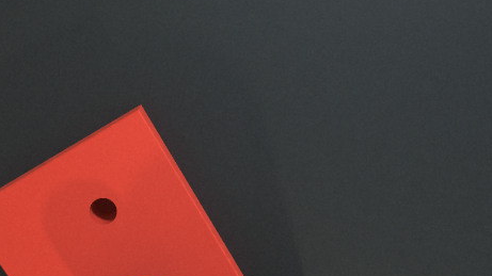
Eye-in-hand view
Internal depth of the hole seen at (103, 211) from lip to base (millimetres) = 16
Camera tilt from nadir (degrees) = 11
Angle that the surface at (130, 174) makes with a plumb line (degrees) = 90
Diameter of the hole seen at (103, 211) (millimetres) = 10
